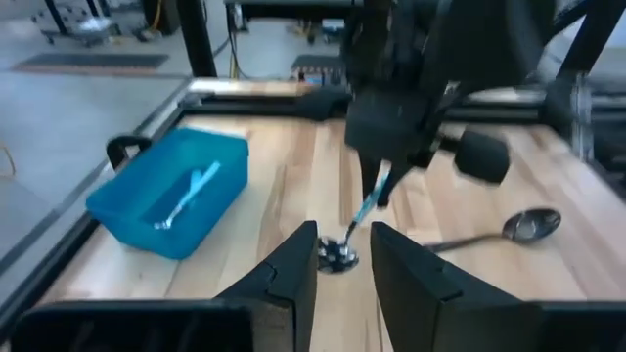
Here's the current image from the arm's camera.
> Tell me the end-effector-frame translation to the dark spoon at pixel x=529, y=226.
Right 9.9 inches, down 5.2 inches, forward 9.8 inches.
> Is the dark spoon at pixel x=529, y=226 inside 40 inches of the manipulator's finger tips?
Yes.
